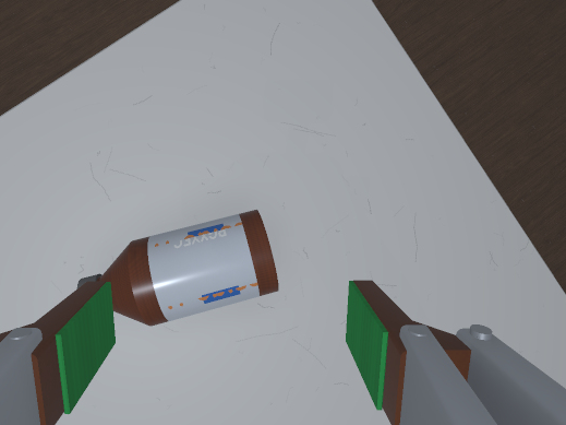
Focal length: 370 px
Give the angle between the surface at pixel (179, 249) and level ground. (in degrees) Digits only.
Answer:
37
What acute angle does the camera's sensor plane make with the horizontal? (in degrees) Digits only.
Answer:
10
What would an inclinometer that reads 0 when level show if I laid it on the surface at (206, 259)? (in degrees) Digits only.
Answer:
15
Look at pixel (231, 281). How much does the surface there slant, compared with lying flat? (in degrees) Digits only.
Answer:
20
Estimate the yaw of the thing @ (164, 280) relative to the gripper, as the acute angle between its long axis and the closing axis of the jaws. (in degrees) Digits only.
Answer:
14
